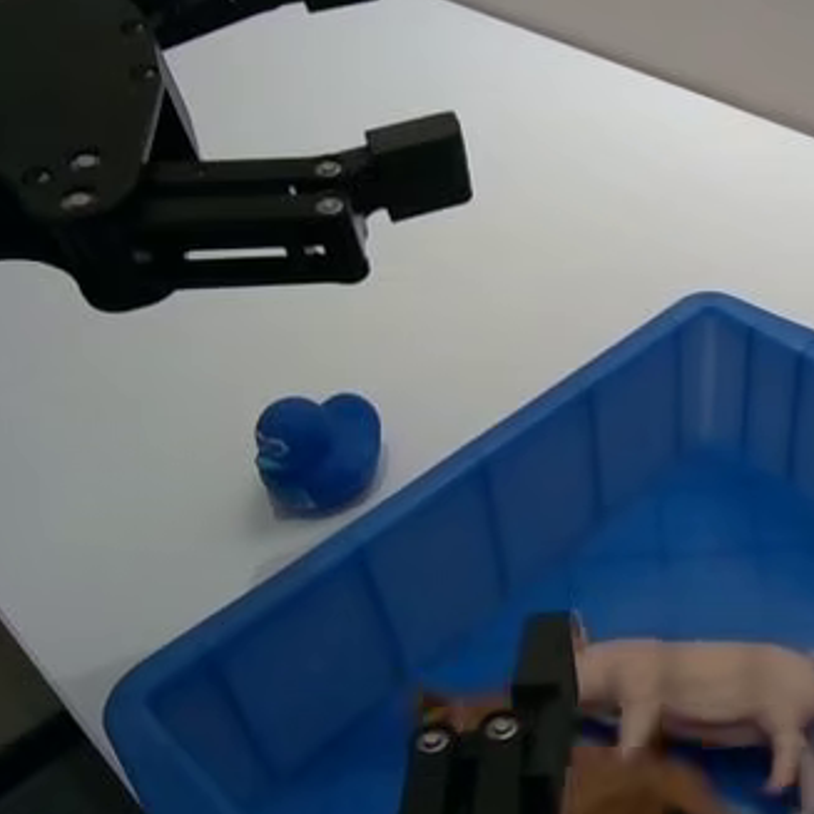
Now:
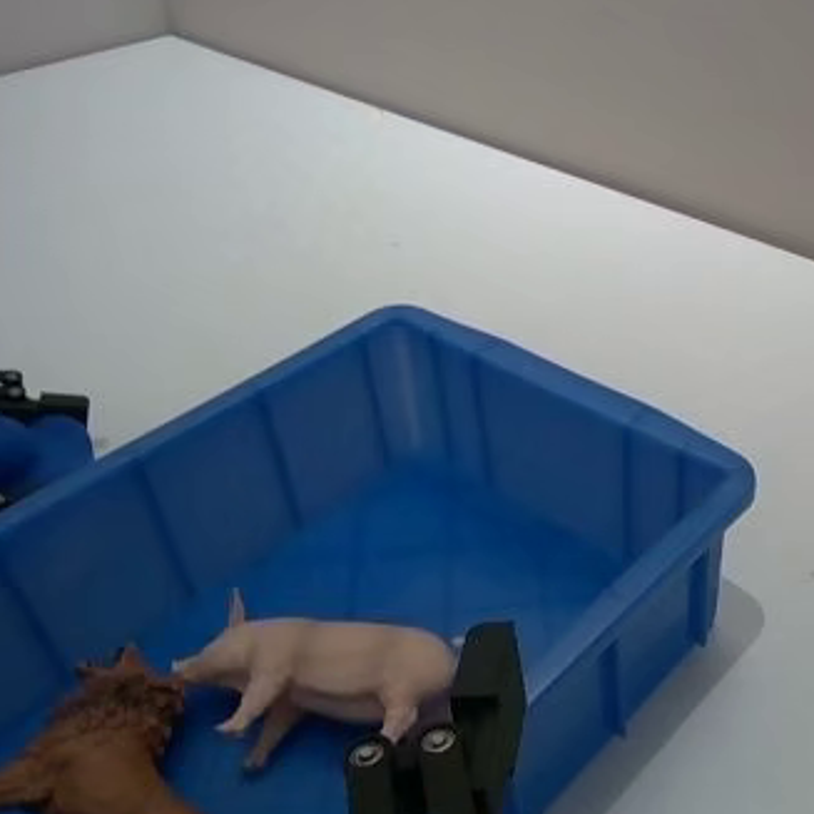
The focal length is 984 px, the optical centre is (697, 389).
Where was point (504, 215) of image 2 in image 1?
[746, 178]
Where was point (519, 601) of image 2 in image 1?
out of view
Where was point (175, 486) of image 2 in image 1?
[509, 485]
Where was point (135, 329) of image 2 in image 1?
[395, 293]
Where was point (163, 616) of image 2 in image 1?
[484, 612]
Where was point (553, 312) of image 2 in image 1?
out of view
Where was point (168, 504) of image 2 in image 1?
[501, 502]
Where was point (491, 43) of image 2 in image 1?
out of view
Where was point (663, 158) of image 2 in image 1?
out of view
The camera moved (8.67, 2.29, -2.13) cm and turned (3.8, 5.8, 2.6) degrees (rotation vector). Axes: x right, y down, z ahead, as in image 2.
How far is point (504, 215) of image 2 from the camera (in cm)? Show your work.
Match in image 1: (746, 178)
Lens distortion: small
Corrected for the turn = (746, 178) rotated by (-3.8, -5.8, -2.6) degrees = (638, 246)
Parallax in x = 638 - 504 = 134 px
Pixels from centre = 638 - 697 = -59 px
Depth = (focal length * move right - pixels from centre * move ahead) / parallax = (984 * 8.67 - (-59) * (-2.13)) / 134 = (8531.28 - 125.67) / 134 = 8405.61 / 134 = 62.7 cm
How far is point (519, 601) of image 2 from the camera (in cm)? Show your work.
Match in image 1: out of view, so can't triangulate
Depth by eye ≈ 36.4 cm
